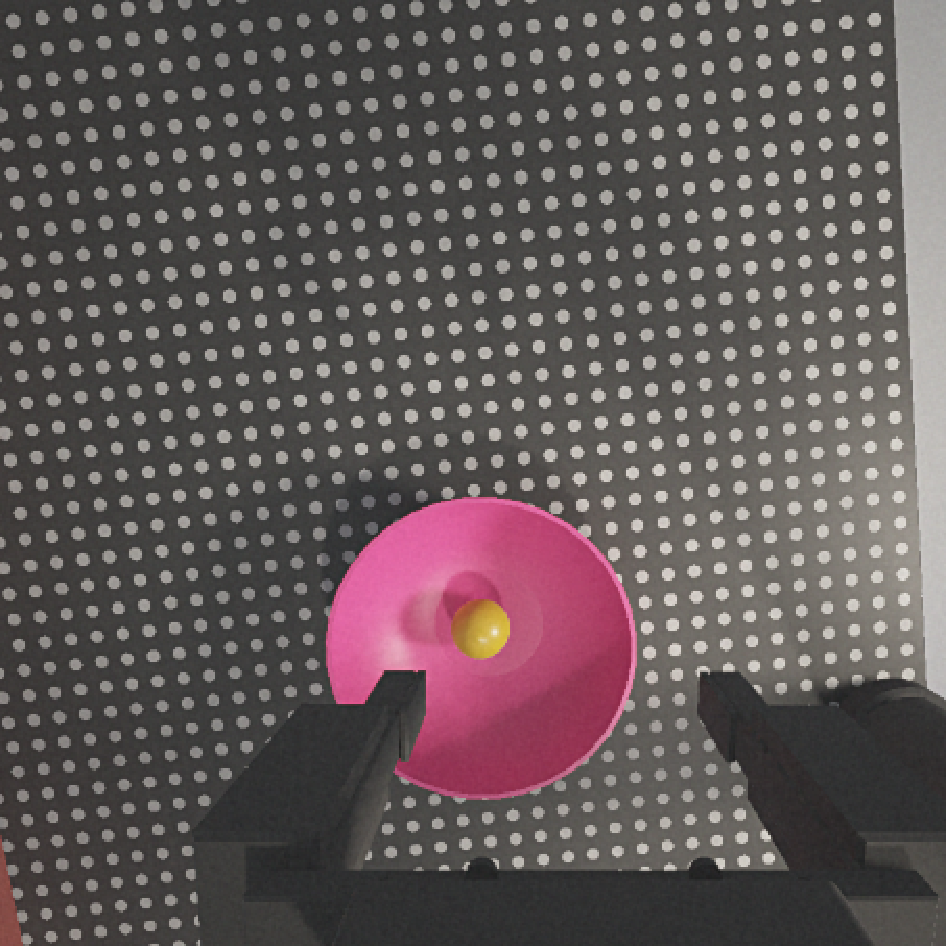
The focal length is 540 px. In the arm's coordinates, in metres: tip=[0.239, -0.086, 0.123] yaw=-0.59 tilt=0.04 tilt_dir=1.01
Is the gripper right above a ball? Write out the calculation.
Ball: at (481, 629)
Going straight down, the gripper lands at: (545, 558)
Gap right in the image ≈ -0.042 m
Gap up in the image ≈ -0.042 m
Image right, in the arm's axes = (cos(yaw), sin(yaw)) = (cos(-0.59), sin(-0.59)) = (0.831, -0.556)
Image up, in the arm's axes = (-sin(yaw), cos(yaw)) = (0.556, 0.831)
Move = gap right × image right + gap up × image up = -0.042 × (0.831, -0.556) + (-0.042) × (0.556, 0.831) = (-0.058, -0.012) m
New position = tip + move = (0.239, -0.086) + (-0.058, -0.012) = (0.181, -0.098) m
Distance to move = √((-0.058)² + (-0.012)²) = 0.059 m
Lined up (within 0.02 m)? 0.059 ≥ 0.02, so no
